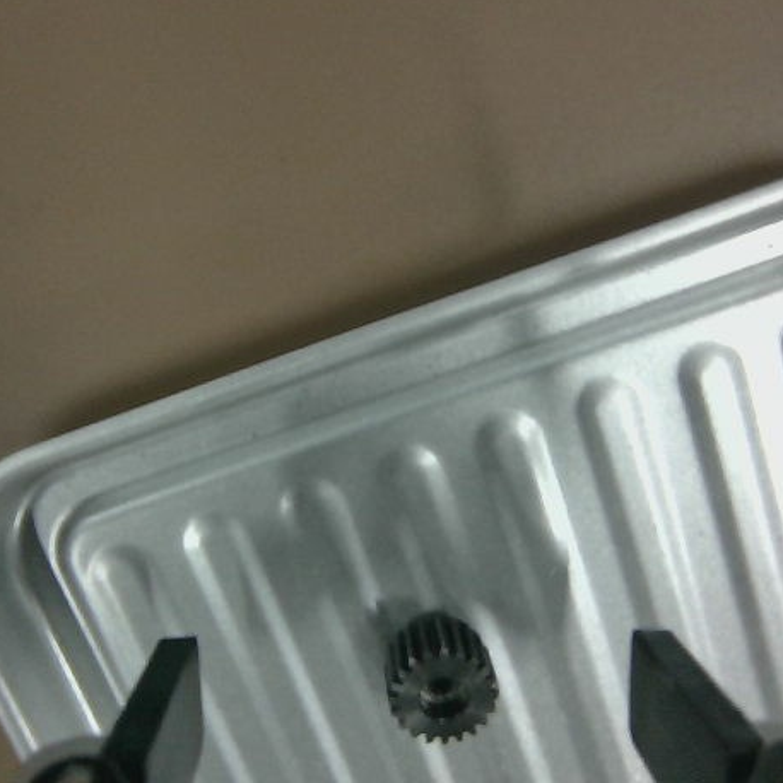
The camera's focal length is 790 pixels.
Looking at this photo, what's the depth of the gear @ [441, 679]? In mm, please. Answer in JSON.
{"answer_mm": 152}
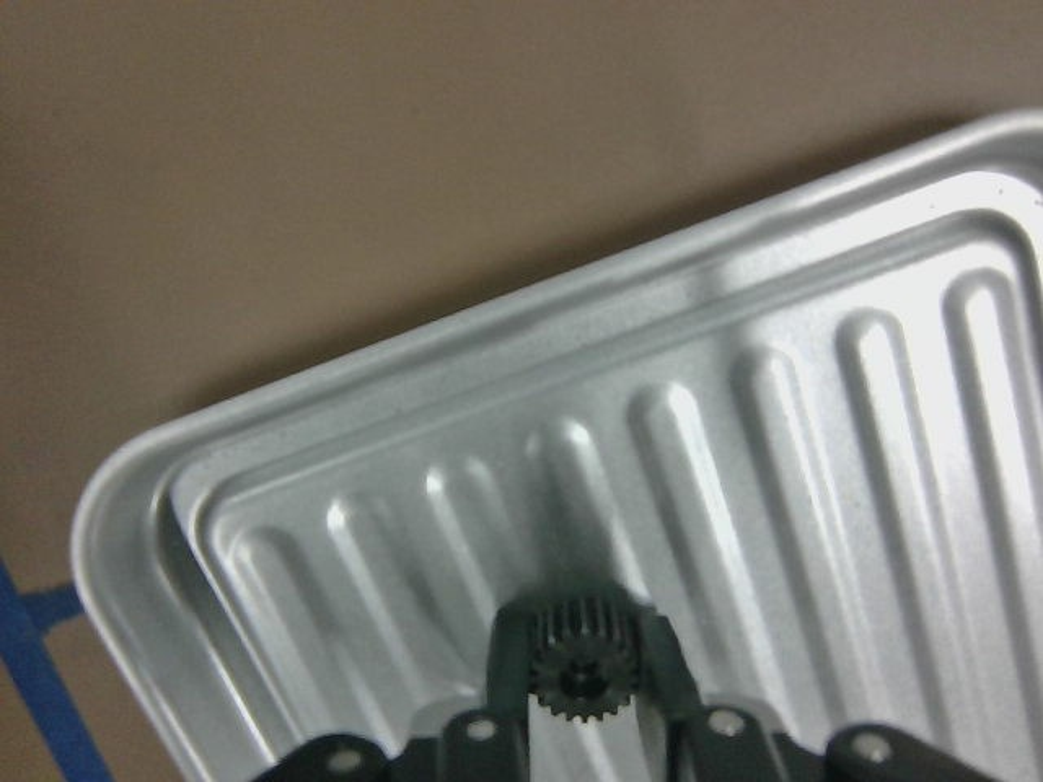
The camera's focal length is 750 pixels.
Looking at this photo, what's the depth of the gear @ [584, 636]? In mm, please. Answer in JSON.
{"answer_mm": 137}
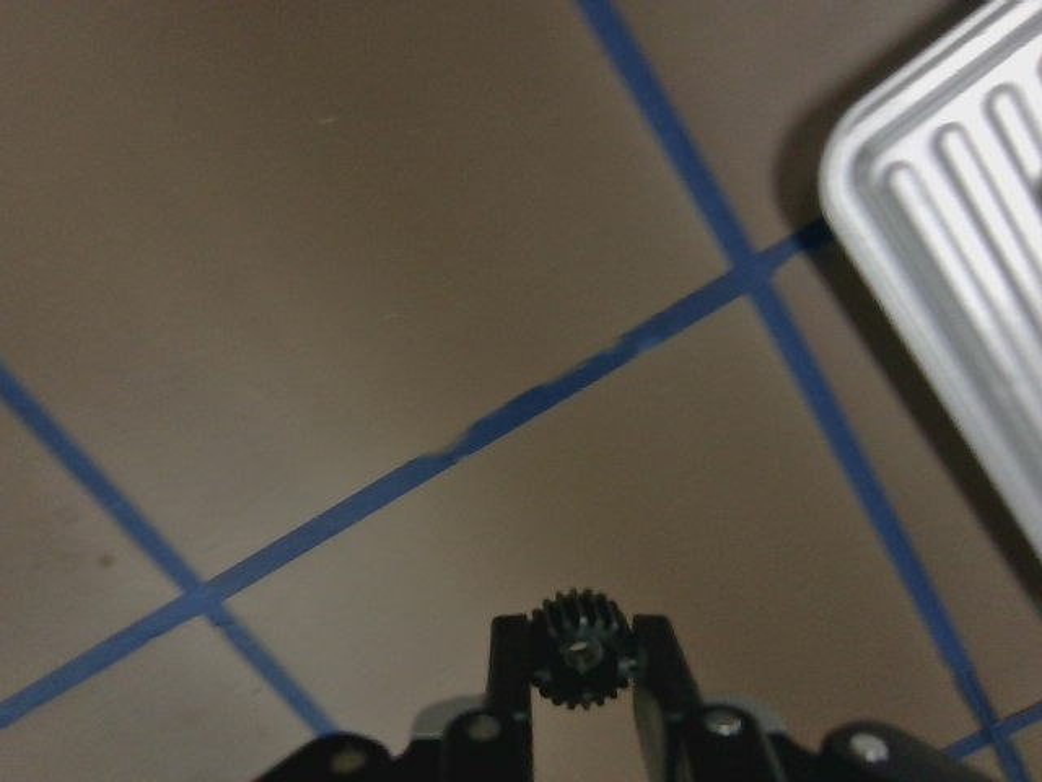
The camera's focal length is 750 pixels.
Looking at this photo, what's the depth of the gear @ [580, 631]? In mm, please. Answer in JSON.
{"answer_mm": 142}
